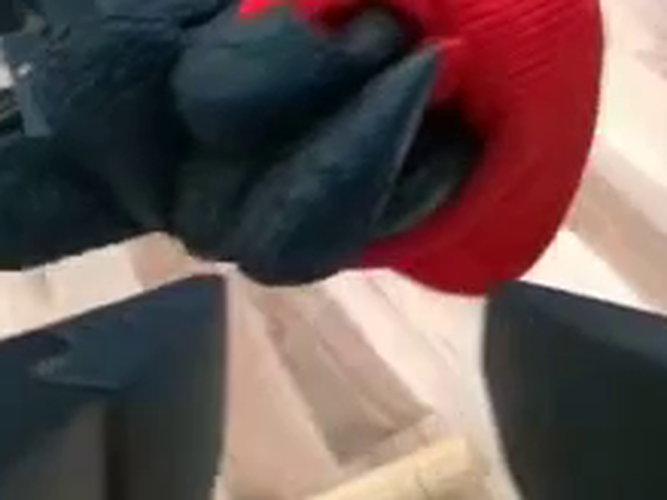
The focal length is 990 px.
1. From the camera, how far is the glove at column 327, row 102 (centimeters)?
13.5cm.
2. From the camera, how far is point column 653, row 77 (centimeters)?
46.9cm.
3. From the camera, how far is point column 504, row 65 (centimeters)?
14.9cm.
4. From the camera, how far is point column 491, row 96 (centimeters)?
15.0cm.
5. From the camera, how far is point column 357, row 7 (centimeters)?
14.7cm.
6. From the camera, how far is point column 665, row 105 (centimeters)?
45.6cm.
